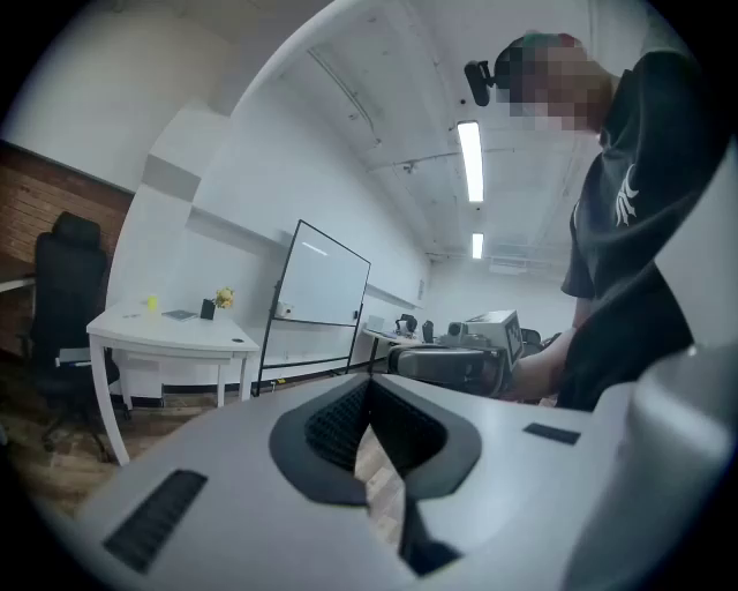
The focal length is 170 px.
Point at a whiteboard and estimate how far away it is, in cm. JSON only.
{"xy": [324, 277], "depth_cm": 173.6}
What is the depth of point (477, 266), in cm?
467.1
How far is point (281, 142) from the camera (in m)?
1.234
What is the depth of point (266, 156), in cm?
116.6
